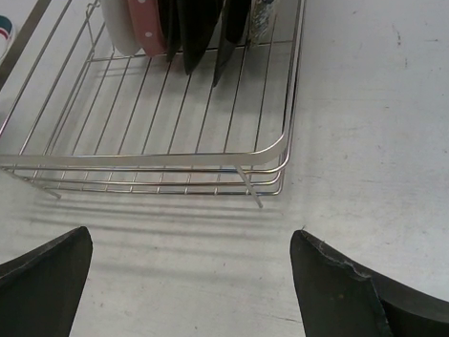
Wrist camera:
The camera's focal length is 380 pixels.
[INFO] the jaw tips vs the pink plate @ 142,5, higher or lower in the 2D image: lower
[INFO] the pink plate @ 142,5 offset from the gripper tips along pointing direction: 28.9 centimeters
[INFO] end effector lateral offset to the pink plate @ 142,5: left by 5.6 centimeters
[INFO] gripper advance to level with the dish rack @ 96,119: 29.6 centimeters
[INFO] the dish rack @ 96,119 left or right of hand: left
